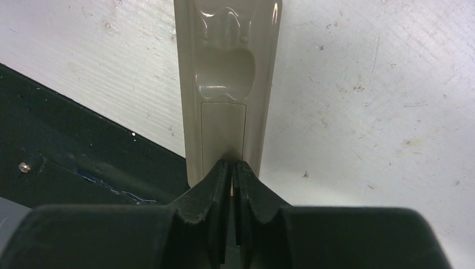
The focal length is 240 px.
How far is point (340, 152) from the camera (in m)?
0.165
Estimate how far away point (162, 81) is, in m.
0.148
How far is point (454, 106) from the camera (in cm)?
14.2
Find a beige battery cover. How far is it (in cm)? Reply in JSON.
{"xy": [226, 28], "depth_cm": 11.1}
